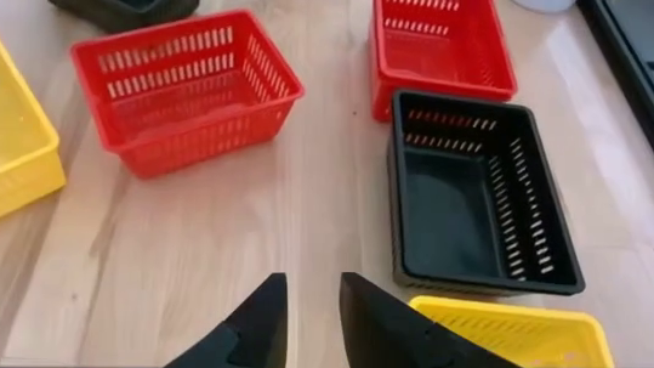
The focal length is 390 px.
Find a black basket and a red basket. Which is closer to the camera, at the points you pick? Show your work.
Black basket: at (479, 225), depth: about 31.5 cm
Red basket: at (191, 84), depth: about 36.2 cm
Comparison: 31.5 < 36.2
Answer: black basket
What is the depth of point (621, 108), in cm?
40.1
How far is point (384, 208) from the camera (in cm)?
31.8
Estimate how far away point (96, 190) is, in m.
0.302
